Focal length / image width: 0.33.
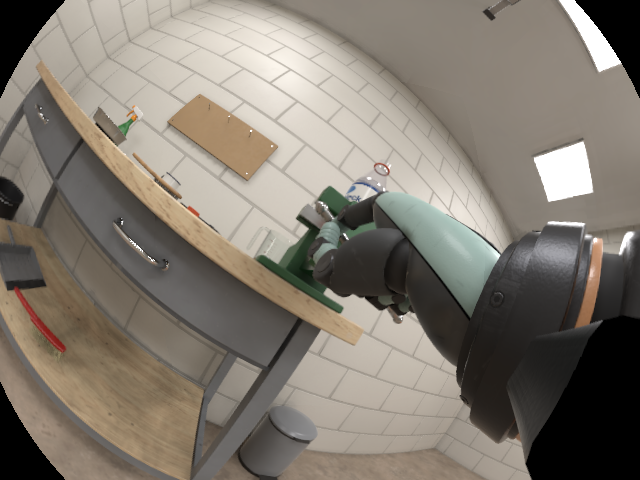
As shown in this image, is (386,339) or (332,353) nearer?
(332,353)

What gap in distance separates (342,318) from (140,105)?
4.823 feet

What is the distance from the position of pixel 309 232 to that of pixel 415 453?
2.43m

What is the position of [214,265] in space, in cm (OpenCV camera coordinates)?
(-17.9, 4.3, 32.5)

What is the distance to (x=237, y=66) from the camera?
3.140ft

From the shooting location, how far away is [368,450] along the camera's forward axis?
1016 mm

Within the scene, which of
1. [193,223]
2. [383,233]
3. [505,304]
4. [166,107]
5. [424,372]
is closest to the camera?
[505,304]

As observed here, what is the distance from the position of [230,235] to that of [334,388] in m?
0.99

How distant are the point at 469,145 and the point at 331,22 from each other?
180.4 centimetres

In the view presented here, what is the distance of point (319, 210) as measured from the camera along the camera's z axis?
19.3cm

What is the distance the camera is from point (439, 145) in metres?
1.54

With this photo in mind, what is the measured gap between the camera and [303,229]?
101.7 centimetres

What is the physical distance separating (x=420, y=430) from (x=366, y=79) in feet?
10.13

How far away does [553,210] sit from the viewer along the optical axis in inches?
51.62

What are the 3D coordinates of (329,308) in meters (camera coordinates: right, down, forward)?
(0.016, 0.113, 0.334)

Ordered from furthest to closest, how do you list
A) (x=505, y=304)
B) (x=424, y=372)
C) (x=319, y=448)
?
(x=424, y=372) → (x=319, y=448) → (x=505, y=304)

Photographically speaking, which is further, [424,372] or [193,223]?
[424,372]

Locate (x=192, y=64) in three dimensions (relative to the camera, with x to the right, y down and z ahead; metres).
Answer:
(-0.826, -1.137, 0.846)

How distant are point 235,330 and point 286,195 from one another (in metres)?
0.78

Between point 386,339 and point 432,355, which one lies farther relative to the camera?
point 432,355

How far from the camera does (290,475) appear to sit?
0.58 metres

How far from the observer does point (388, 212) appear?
3.74 inches

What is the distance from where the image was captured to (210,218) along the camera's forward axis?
86.4 centimetres
